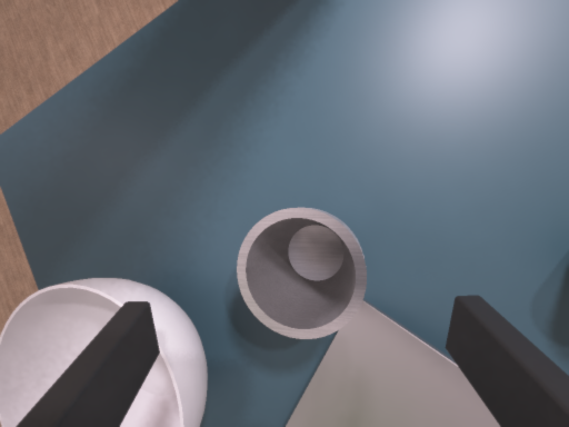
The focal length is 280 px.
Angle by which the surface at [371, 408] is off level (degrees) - 19°
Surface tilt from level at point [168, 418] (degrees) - 50°
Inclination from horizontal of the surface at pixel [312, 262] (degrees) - 0°
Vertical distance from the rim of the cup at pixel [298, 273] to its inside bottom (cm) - 5 centimetres
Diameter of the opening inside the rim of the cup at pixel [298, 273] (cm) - 5 centimetres
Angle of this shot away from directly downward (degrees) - 15°
